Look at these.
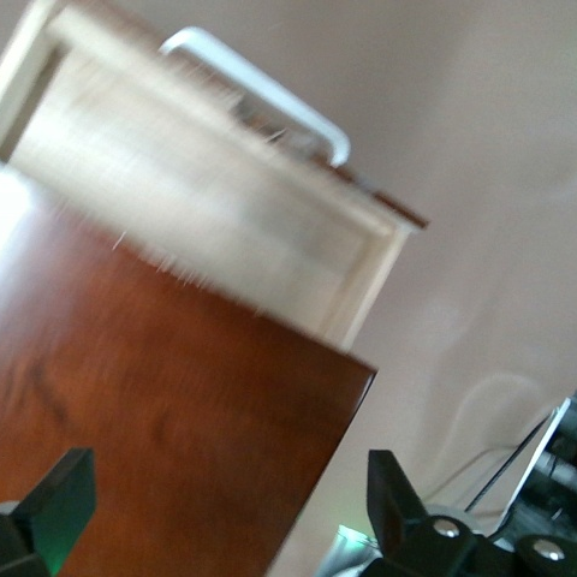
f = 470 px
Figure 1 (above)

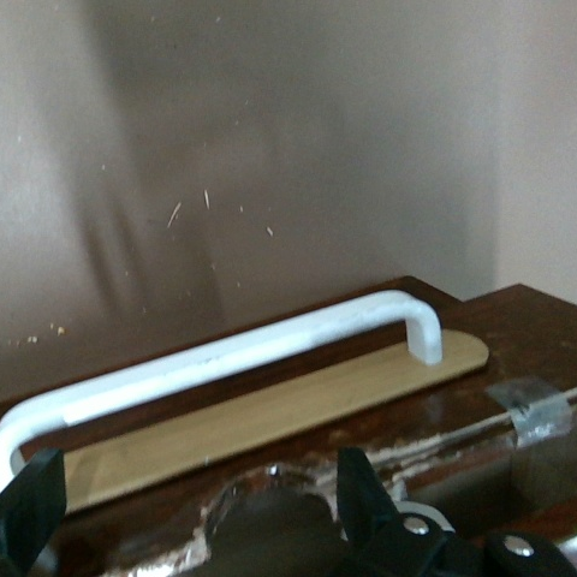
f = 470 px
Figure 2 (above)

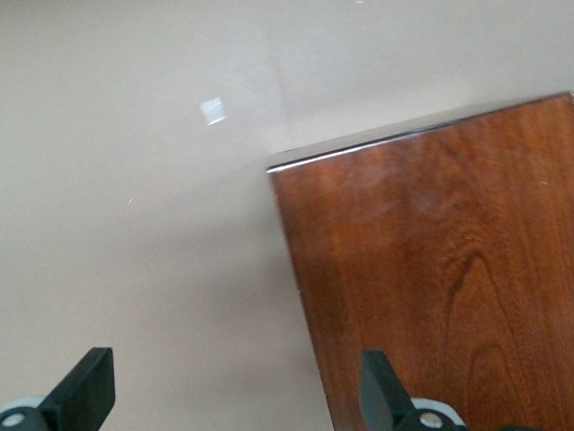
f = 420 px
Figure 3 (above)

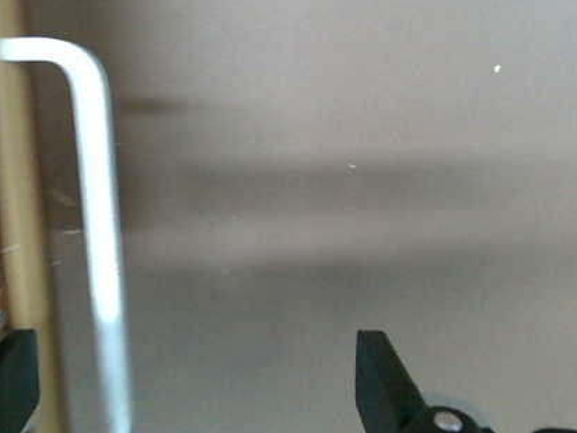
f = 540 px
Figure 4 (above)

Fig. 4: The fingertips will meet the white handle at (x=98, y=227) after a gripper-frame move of 1.4 inches left, 1.2 inches up and 1.3 inches forward.
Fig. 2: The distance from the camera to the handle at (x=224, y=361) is 6.8 inches.
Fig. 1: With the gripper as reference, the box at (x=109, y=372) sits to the left.
